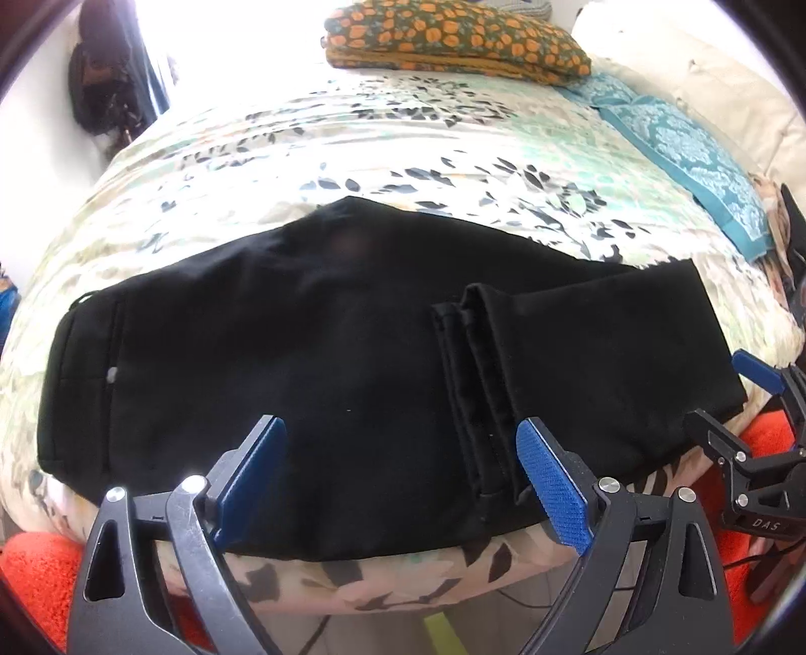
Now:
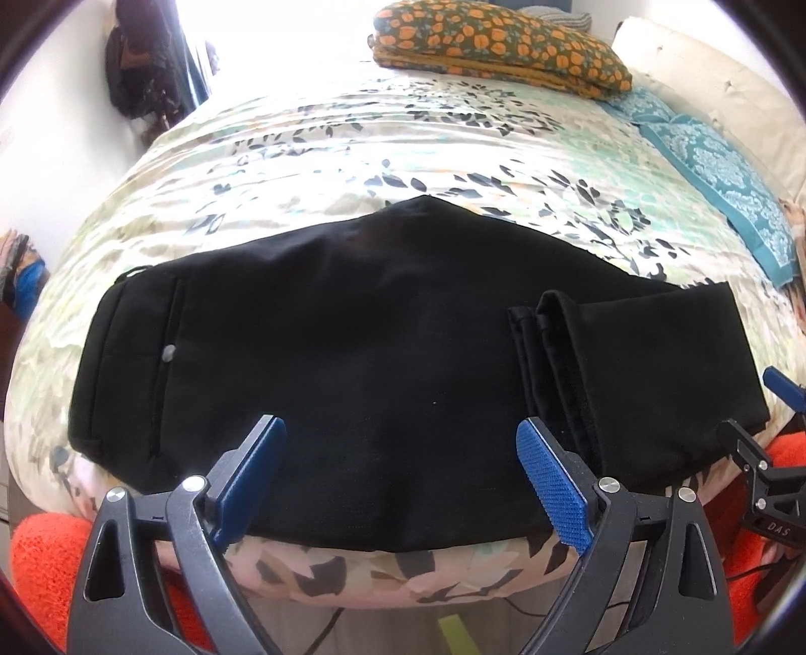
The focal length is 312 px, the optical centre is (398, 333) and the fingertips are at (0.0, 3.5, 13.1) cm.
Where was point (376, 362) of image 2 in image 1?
[294, 372]
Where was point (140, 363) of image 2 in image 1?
[90, 385]
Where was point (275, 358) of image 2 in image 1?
[202, 374]
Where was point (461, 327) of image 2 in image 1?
[379, 329]
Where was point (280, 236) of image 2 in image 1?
[210, 252]
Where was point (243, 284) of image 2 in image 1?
[172, 303]
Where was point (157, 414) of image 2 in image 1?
[106, 433]
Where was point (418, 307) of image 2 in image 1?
[336, 312]
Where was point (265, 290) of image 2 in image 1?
[191, 308]
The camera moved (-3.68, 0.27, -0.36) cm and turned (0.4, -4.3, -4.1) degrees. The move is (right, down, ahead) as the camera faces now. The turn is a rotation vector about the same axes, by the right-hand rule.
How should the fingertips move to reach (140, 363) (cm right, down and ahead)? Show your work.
Same point in image 1: (90, 385)
Lens distortion: too large to triangulate
Estimated depth ≈ 15.4 cm
Right of the camera ≈ -17.2 cm
Down from the camera ≈ 2.0 cm
Offset = (right, down, depth) - fingertips = (-17.2, 2.0, 15.4) - (0.0, 3.5, 13.1) = (-17.2, -1.5, 2.3) cm
Between the fingers? no
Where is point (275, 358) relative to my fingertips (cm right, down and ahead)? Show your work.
Same point in image 1: (202, 374)
Lens distortion: too large to triangulate
Estimated depth ≈ 17.5 cm
Right of the camera ≈ -7.4 cm
Down from the camera ≈ 1.5 cm
Offset = (right, down, depth) - fingertips = (-7.4, 1.5, 17.5) - (0.0, 3.5, 13.1) = (-7.4, -2.0, 4.4) cm
Between the fingers? no
